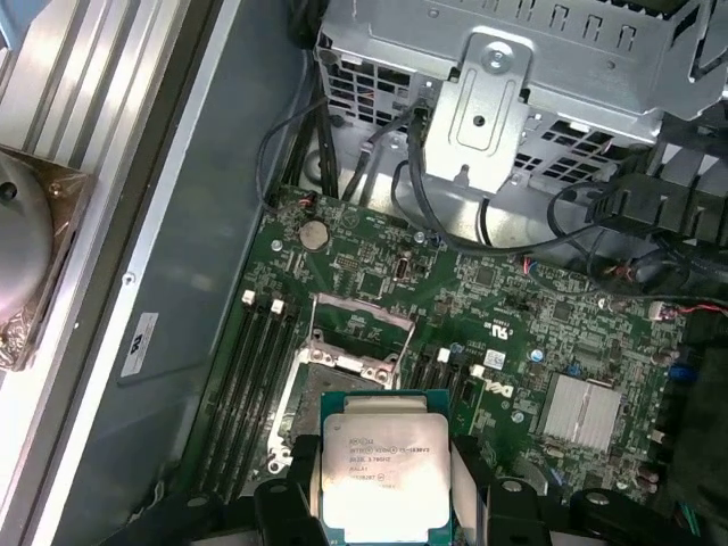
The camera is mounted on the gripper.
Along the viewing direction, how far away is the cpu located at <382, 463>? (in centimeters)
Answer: 15.3
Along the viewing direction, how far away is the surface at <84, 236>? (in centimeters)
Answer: 34.5
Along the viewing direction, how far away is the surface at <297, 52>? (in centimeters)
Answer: 29.4
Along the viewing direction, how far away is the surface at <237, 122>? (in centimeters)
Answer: 22.4
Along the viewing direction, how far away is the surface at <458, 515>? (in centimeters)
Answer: 13.6
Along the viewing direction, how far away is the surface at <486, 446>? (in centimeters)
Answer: 30.6
